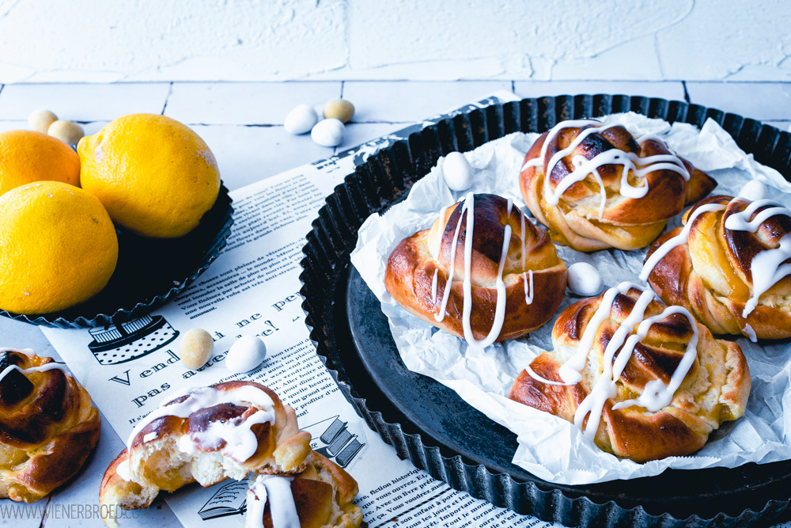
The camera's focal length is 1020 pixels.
camera depth of the yellow lemon located at (x=149, y=174) (centimetres):
54
measured depth of the golden baked bun crust located at (x=637, y=377) (centimetres):
46
camera-to-surface at (x=644, y=372) distance (centimetres):
46
the surface at (x=129, y=307)/the surface at (x=723, y=58) farther from lens:
surface at (x=723, y=58)
the surface at (x=376, y=113) depth from viewpoint (centimetres):
74
